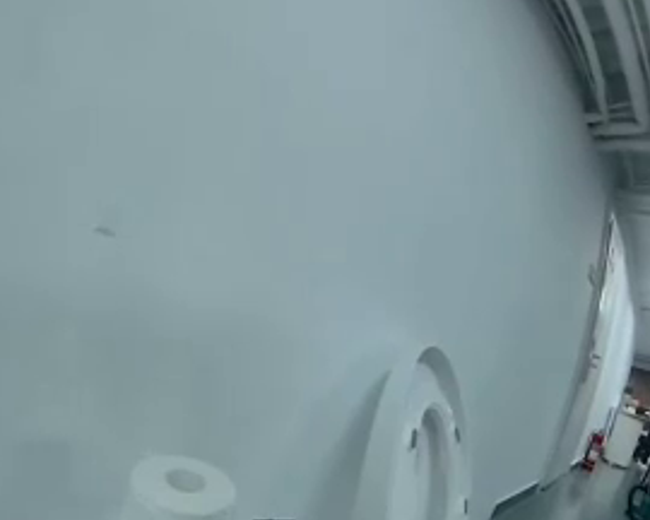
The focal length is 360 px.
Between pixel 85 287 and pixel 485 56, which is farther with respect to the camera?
pixel 485 56

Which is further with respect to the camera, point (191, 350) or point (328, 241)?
point (328, 241)

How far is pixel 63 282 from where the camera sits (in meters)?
0.377

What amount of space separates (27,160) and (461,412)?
963 mm

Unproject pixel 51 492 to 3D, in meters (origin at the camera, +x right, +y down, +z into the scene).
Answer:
(-0.367, 0.301, 0.339)

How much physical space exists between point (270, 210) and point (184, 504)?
0.437m

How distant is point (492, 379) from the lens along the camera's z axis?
116.9 centimetres

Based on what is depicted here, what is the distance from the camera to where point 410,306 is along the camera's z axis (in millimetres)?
821

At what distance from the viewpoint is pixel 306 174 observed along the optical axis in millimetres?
621

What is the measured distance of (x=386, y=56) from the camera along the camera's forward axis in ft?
2.454

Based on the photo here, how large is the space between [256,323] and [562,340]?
71.44 inches

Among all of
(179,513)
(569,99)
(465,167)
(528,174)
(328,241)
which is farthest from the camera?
(569,99)

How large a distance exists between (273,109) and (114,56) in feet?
0.808

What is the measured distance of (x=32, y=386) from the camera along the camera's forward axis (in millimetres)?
342

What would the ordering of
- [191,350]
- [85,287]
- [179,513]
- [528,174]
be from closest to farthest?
[179,513] → [85,287] → [191,350] → [528,174]

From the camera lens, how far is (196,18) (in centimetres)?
48.6

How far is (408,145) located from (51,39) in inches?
26.11

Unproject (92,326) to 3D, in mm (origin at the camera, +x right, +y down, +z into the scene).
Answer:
(-293, 75, 398)

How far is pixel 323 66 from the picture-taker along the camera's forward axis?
64.1 centimetres

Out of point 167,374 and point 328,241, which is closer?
point 167,374

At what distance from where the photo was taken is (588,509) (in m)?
1.859

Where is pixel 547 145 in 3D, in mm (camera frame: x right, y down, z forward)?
(890, -482, 1397)

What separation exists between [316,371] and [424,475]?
1.392ft
